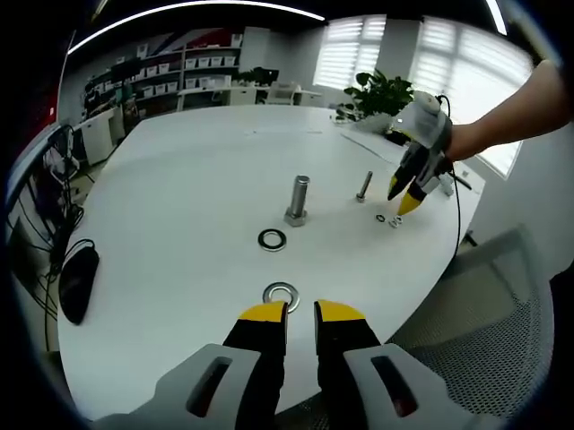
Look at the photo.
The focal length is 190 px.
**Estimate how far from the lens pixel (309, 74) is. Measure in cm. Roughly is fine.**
401 centimeters

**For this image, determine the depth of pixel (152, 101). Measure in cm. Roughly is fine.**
348 centimeters

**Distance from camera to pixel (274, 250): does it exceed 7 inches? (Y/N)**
Y

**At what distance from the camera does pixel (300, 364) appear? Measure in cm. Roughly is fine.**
13 centimeters

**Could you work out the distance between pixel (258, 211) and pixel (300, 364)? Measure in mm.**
207 millimeters

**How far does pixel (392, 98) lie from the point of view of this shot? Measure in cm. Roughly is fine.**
72 centimeters

